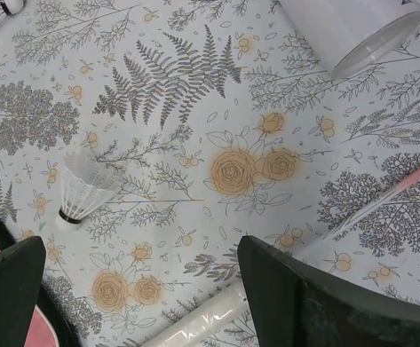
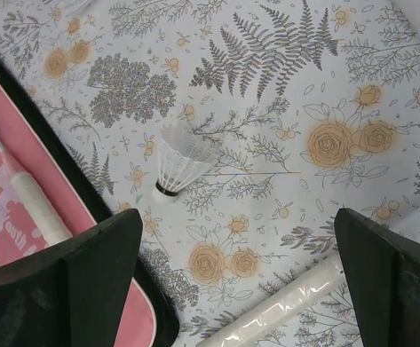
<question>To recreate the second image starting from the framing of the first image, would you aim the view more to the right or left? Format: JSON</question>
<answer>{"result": "left"}</answer>
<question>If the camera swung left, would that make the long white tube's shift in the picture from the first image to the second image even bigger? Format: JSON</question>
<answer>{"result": "yes"}</answer>
